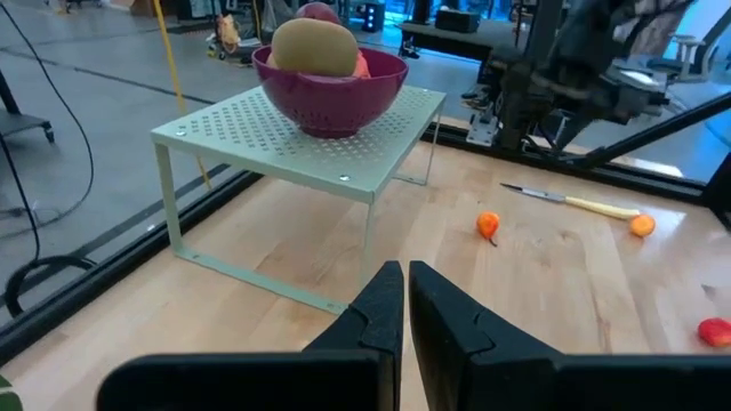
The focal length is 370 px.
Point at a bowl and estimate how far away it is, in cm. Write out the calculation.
Location: (331, 104)
Opposite edges: (264, 91), (397, 94)
Span in the image = √((397 − 264)² + (94 − 91)²) = 133 px
Physical span ≈ 12.2 cm
Distance from the camera = focal length × physical span / span in the image = 370 × 12.2 / 133 = 33.9 cm
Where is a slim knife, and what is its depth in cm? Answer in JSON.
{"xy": [608, 210], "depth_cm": 59.3}
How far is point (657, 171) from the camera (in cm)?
71.9
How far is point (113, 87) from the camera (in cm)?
311.1
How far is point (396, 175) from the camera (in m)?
0.638
